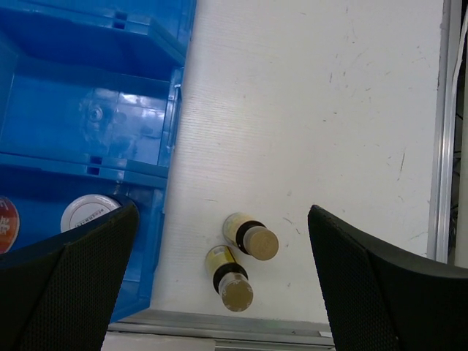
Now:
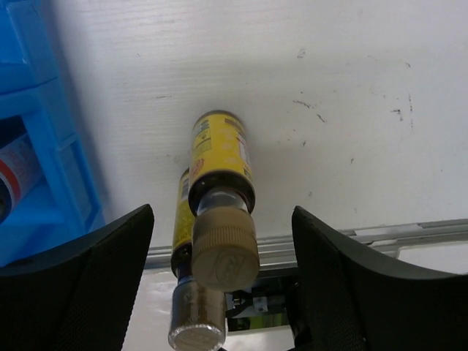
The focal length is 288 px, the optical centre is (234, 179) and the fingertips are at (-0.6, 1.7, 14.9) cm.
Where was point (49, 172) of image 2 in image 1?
[151, 227]
